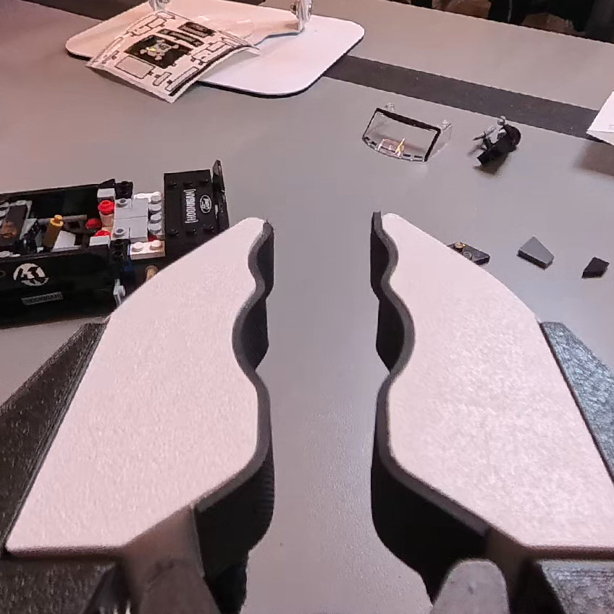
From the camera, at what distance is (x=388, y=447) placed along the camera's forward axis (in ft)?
0.247

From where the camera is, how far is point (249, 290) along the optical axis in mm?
102

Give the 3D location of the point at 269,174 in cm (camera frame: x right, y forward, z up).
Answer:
(-2.2, 34.9, 8.3)

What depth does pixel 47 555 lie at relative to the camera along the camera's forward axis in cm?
6.6

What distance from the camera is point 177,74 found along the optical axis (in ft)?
1.405

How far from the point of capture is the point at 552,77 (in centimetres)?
44.7

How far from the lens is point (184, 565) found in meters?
0.063

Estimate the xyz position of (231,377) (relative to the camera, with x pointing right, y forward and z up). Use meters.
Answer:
(-0.011, 0.086, -0.009)

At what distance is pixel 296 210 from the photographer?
32.2cm

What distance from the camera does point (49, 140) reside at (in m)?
0.378

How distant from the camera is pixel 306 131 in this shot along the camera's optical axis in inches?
15.19
